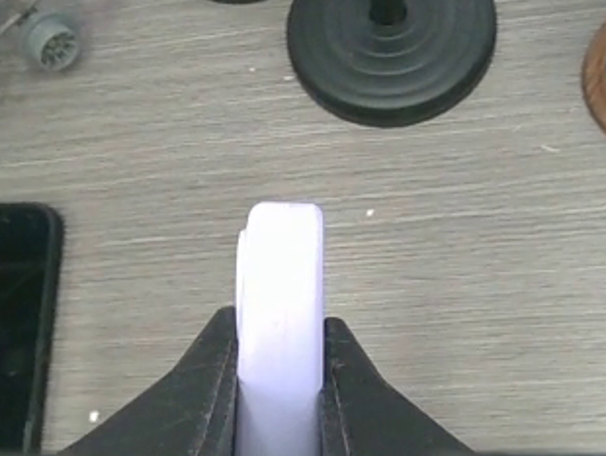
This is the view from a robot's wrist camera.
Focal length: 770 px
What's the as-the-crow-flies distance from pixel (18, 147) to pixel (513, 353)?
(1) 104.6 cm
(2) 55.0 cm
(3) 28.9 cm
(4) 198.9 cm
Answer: 3
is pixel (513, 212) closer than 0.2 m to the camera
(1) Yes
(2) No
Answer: 2
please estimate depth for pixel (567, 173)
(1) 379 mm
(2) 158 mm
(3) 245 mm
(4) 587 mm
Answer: 1
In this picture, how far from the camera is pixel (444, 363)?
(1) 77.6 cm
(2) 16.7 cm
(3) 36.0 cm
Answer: 3
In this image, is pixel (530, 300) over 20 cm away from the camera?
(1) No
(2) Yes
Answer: 2
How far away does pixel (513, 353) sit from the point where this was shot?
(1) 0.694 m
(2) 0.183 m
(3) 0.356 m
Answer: 3
